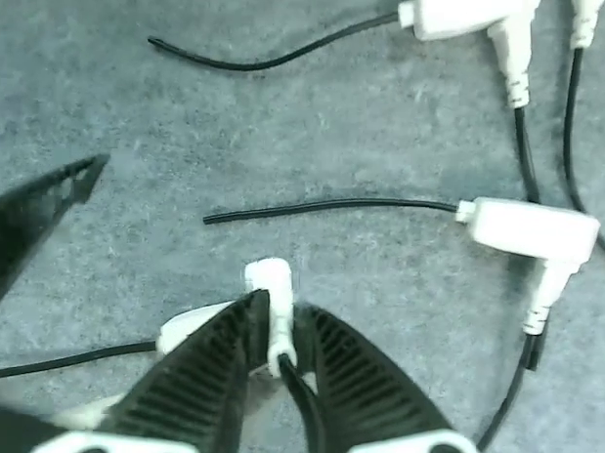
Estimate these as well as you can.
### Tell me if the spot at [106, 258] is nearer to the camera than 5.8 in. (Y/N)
N

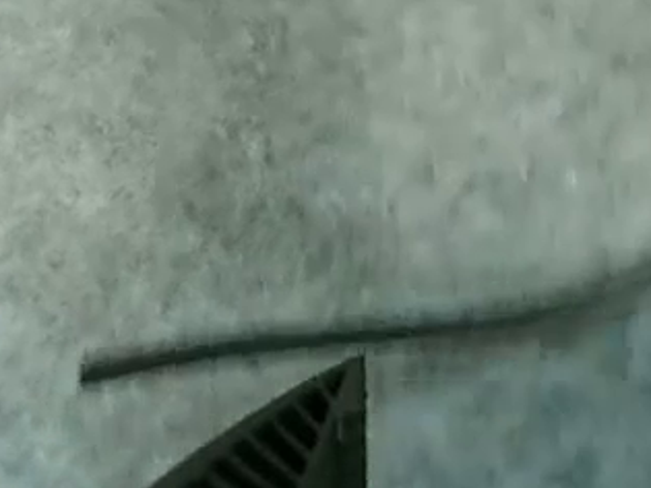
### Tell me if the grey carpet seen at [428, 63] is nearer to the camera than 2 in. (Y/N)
N

